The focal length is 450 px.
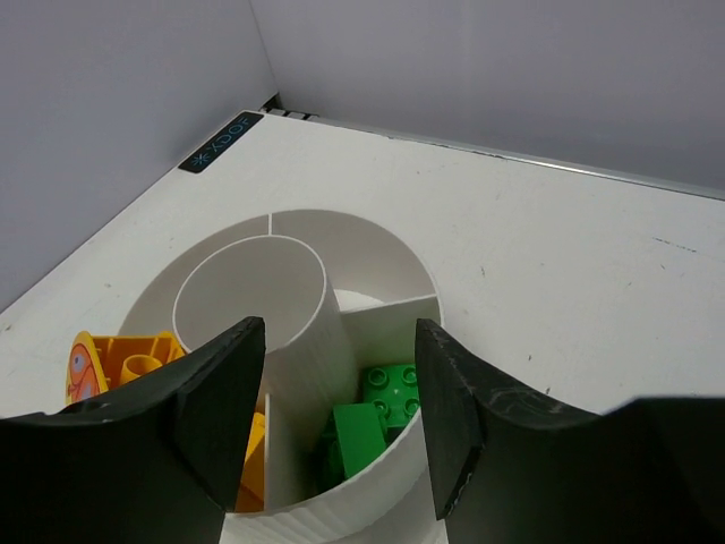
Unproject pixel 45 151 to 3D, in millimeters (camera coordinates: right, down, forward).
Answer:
(-251, -102, 358)

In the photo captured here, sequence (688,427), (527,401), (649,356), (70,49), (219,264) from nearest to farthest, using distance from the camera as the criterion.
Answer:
(688,427)
(527,401)
(219,264)
(649,356)
(70,49)

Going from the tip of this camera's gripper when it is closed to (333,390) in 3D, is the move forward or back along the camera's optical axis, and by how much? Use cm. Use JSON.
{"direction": "forward", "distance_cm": 4.2}

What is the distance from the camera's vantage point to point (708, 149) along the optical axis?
343 millimetres

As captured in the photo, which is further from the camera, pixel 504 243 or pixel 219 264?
pixel 504 243

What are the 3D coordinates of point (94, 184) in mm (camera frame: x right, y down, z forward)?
(-235, -84, 399)

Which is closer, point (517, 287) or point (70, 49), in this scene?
point (517, 287)

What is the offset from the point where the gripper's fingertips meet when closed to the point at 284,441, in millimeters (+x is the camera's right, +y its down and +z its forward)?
(-22, 49, 27)

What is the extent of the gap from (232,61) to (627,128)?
39.6 centimetres

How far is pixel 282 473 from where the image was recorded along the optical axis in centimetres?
16.4

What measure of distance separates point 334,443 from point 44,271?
338mm

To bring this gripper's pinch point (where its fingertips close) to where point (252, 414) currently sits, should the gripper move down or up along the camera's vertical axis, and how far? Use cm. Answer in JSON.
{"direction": "down", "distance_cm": 2.5}

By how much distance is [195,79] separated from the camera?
454 millimetres

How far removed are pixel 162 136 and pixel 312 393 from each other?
14.40 inches

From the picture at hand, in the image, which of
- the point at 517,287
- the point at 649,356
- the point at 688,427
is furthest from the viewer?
the point at 517,287

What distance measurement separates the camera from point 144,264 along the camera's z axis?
1.222ft

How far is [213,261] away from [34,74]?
0.28 m

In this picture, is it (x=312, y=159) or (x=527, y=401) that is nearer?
(x=527, y=401)

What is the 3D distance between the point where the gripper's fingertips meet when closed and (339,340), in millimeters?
37

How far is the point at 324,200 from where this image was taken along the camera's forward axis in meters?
0.39

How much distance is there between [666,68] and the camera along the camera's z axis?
12.68 inches

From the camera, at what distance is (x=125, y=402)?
76mm

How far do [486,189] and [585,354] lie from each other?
0.510 feet

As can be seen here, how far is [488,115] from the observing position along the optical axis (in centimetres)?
42.2

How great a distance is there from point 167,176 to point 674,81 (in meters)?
0.45

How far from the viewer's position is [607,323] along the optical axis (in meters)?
0.27

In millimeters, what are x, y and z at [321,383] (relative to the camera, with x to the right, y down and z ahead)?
(-13, 44, 182)
